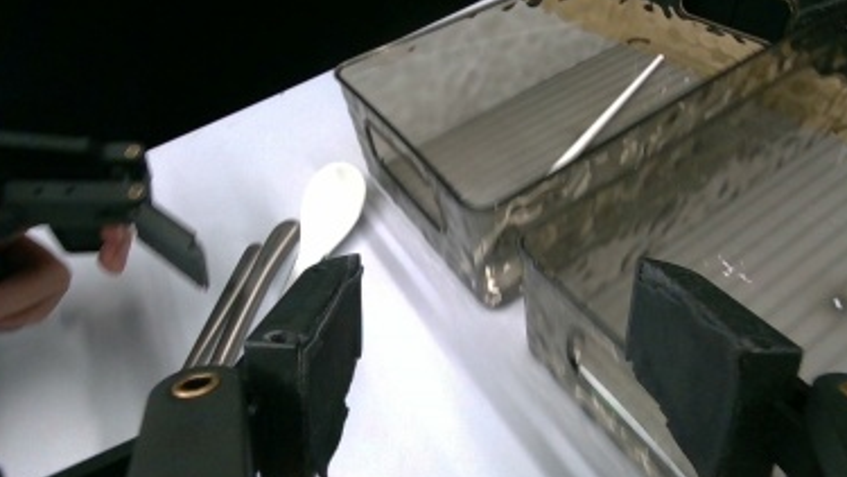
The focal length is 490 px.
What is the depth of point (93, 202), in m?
0.20
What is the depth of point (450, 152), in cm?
34.4
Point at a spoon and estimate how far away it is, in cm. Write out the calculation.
Location: (335, 191)
Opposite edges: (300, 223), (347, 234)
Size in the image = √((347 - 300)² + (234 - 223)²) = 48 px
Real size ≈ 3.2 cm
Distance from the camera = focal length · real size / size in the image = 490 · 3.2 / 48 = 32.7 cm
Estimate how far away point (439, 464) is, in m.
0.21
